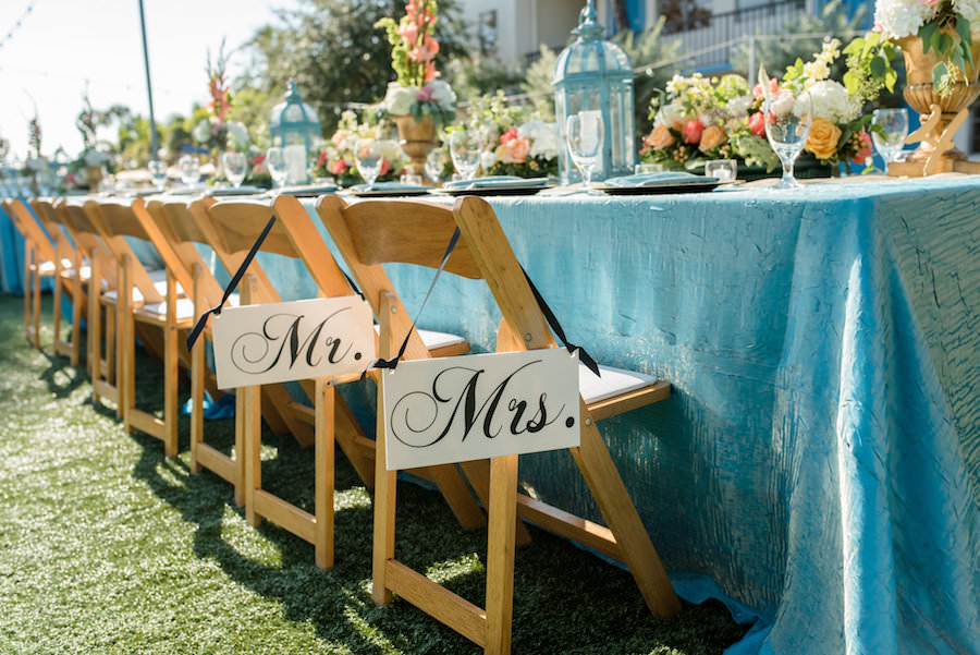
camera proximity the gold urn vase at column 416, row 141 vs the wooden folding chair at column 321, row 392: wooden folding chair
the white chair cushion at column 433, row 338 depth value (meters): 2.9
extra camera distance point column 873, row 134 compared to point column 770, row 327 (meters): 0.6
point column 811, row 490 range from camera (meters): 2.1
